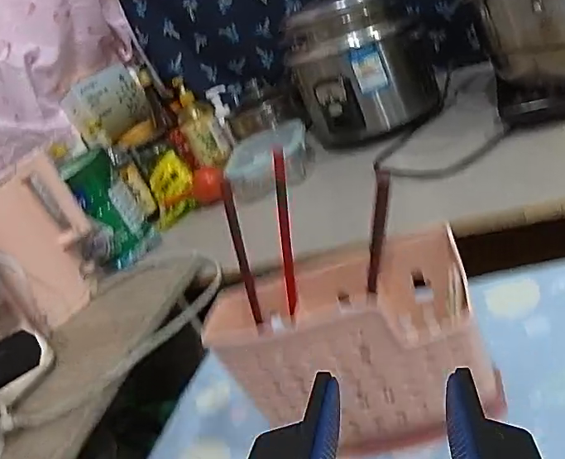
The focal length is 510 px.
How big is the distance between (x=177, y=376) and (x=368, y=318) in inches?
23.03

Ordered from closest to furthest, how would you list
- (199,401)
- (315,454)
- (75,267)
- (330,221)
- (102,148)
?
(315,454) < (199,401) < (330,221) < (75,267) < (102,148)

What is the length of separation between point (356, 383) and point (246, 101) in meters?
0.894

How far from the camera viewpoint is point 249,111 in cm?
109.8

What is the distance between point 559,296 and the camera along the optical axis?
418 millimetres

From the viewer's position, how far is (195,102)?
1104mm

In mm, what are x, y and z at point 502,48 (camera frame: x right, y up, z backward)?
(311, 273, -671)

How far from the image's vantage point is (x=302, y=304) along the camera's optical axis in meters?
0.391

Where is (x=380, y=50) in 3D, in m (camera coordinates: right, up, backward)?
(0.151, 0.296, -0.799)

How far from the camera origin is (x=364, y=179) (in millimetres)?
773

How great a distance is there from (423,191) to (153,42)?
918 millimetres

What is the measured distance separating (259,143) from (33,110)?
520 millimetres

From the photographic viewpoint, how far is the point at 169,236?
3.130 ft

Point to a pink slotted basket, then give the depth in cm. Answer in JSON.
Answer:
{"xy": [355, 359], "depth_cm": 33.1}

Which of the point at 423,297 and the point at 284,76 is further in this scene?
the point at 284,76

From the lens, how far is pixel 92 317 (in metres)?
0.731

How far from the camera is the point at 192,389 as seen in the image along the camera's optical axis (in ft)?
1.911

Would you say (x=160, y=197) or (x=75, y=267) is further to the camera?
(x=160, y=197)
